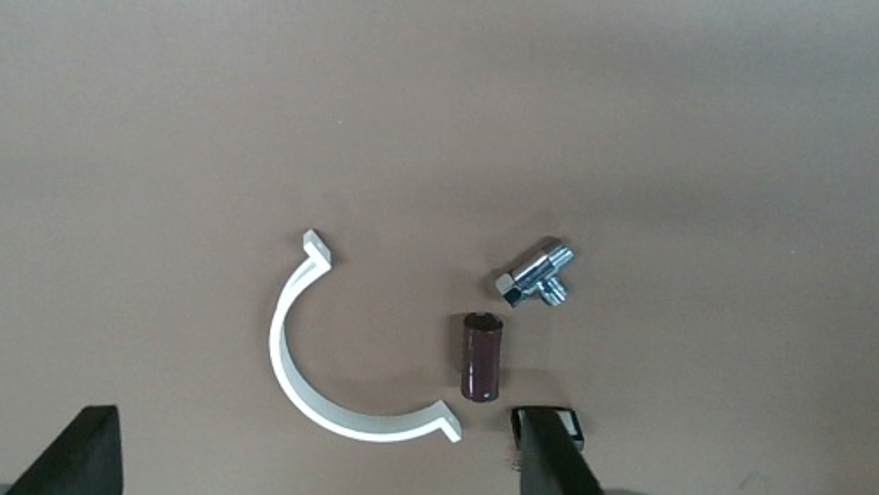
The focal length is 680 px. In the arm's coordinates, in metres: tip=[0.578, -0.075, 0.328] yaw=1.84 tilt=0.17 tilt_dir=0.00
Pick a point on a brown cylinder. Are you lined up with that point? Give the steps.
Brown cylinder: at (481, 327)
Going straight down, the gripper lands at: (369, 161)
Gap right in the picture: about 0.081 m
Gap up in the picture: about -0.122 m
Picture right, in the arm's axes = (cos(yaw), sin(yaw)) = (cos(1.84), sin(1.84)) = (-0.266, 0.964)
Picture up, in the arm's axes = (-sin(yaw), cos(yaw)) = (-0.964, -0.266)
Move = gap right * picture right + gap up * picture up = 0.081 * (-0.266, 0.964) + (-0.122) * (-0.964, -0.266) = (0.096, 0.111) m
Goal = tip + move = (0.578, -0.075) + (0.096, 0.111) = (0.674, 0.036) m
Distance to move = sqrt(0.096^2 + 0.111^2) = 0.147 m
Lined up (within 0.02 m)? 0.147 >= 0.02, so no
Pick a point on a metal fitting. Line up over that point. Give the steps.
Metal fitting: at (535, 278)
Going straight down, the gripper lands at: (369, 161)
Gap right in the picture: about 0.118 m
Gap up in the picture: about -0.083 m
Picture right, in the arm's axes = (cos(yaw), sin(yaw)) = (cos(1.84), sin(1.84)) = (-0.266, 0.964)
Picture up, in the arm's axes = (-sin(yaw), cos(yaw)) = (-0.964, -0.266)
Move = gap right * picture right + gap up * picture up = 0.118 * (-0.266, 0.964) + (-0.083) * (-0.964, -0.266) = (0.049, 0.136) m
Goal = tip + move = (0.578, -0.075) + (0.049, 0.136) = (0.627, 0.061) m
Distance to move = sqrt(0.049^2 + 0.136^2) = 0.145 m
Lined up to begin with (within 0.02 m)? 0.145 >= 0.02, so no
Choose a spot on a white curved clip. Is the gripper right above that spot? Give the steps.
White curved clip: at (360, 427)
Going straight down, the gripper lands at: (369, 161)
Gap right in the picture: about -0.010 m
Gap up in the picture: about -0.211 m
Picture right, in the arm's axes = (cos(yaw), sin(yaw)) = (cos(1.84), sin(1.84)) = (-0.266, 0.964)
Picture up, in the arm's axes = (-sin(yaw), cos(yaw)) = (-0.964, -0.266)
Move = gap right * picture right + gap up * picture up = -0.010 * (-0.266, 0.964) + (-0.211) * (-0.964, -0.266) = (0.206, 0.046) m
Goal = tip + move = (0.578, -0.075) + (0.206, 0.046) = (0.784, -0.029) m
Distance to move = sqrt(0.206^2 + 0.046^2) = 0.211 m
Lined up (within 0.02 m)? 0.211 >= 0.02, so no
